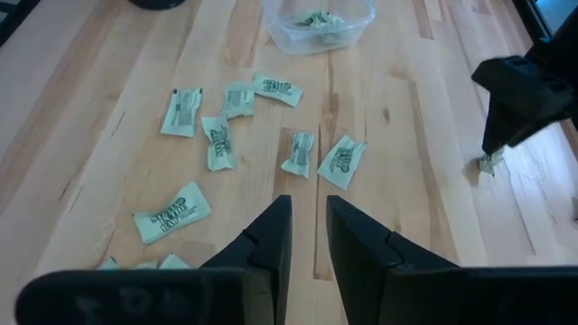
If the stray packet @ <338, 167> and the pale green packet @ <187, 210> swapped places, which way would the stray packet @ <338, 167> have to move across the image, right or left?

Left.

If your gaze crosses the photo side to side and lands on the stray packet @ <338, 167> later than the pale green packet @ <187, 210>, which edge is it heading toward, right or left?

Right.

